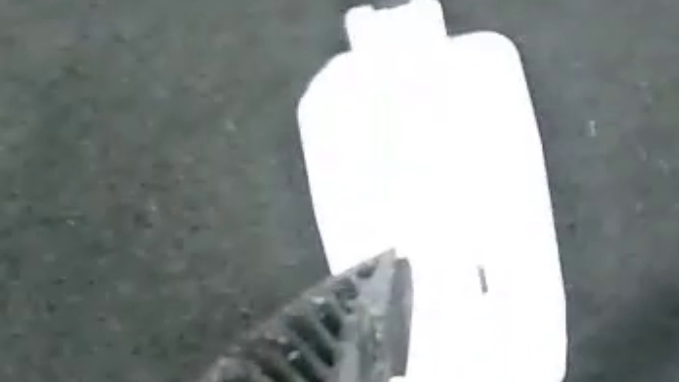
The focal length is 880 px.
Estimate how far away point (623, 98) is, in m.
0.127
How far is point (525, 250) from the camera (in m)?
0.137
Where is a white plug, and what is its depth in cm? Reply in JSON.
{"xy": [418, 127], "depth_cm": 12.7}
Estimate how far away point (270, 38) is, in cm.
11.9
